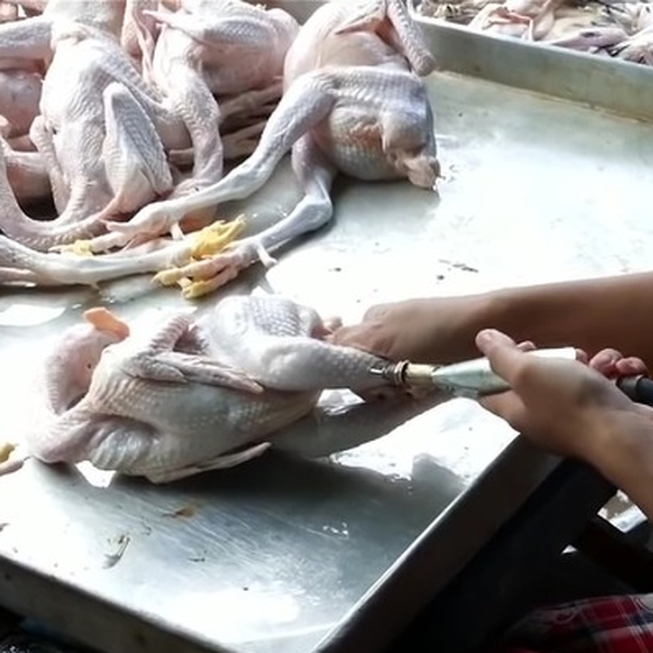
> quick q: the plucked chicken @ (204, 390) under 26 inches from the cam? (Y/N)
N
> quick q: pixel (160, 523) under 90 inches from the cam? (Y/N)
Y
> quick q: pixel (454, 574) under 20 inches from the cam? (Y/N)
N
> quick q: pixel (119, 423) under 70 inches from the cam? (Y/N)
Y
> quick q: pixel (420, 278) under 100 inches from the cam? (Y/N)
Y
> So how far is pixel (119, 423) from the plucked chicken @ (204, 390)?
~62 millimetres
